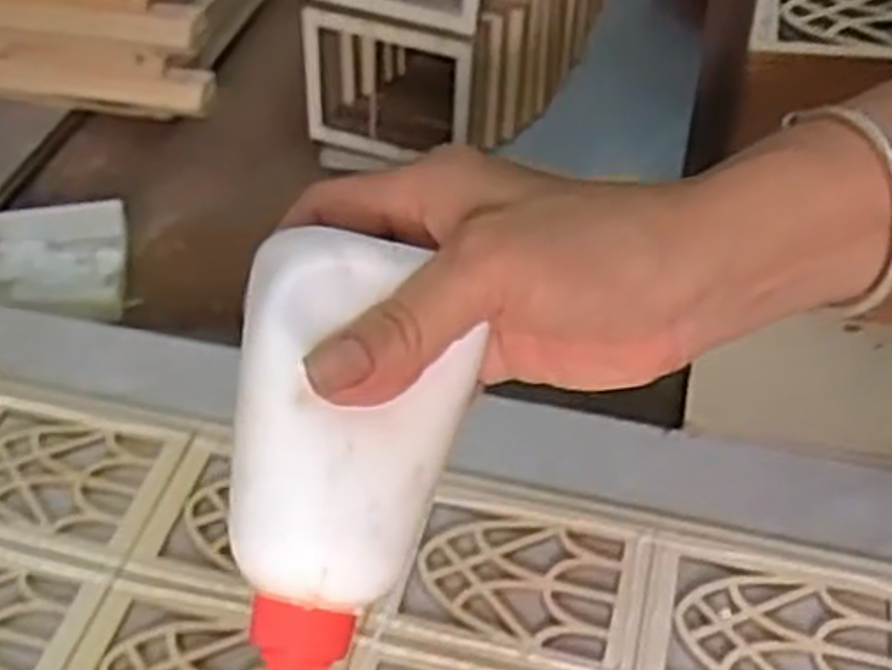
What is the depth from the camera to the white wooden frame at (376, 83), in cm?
56.9
